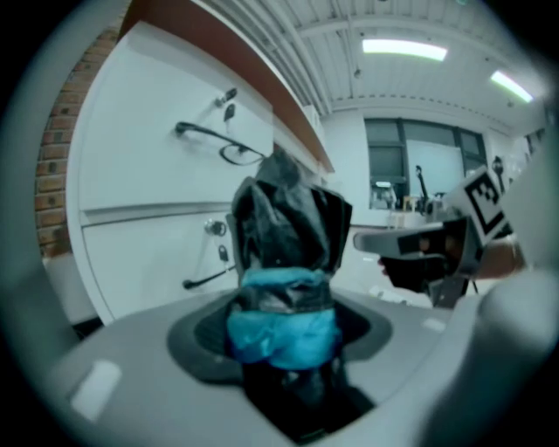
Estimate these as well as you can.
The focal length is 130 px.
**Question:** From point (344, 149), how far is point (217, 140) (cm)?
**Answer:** Roughly 302.9cm in a straight line.

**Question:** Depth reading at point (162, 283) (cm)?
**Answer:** It's about 11.5cm away.

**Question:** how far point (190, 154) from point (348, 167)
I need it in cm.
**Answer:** I get 295.0cm.

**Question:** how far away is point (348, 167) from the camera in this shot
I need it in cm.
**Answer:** Approximately 240.6cm.

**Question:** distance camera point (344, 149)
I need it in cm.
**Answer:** The depth is 238.7cm.

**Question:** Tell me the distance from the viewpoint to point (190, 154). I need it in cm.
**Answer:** 12.8cm, roughly.

